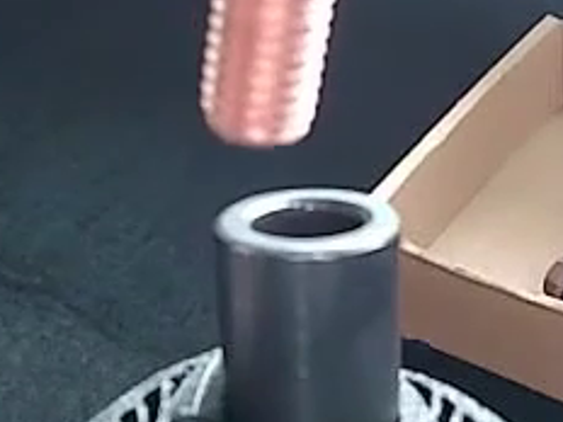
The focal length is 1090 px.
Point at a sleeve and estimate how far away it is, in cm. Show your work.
Location: (302, 294)
Edges: (224, 378), (397, 375)
Apparent span = sqrt((397 - 224)**2 + (378 - 375)**2) = 173 px
Physical span ~ 1.9 cm
Distance from the camera = focal length * physical span / apparent span = 1090 * 1.9 / 173 = 12.0 cm
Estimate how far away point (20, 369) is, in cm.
35.7
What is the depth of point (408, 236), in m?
0.391
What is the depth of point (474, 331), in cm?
34.8
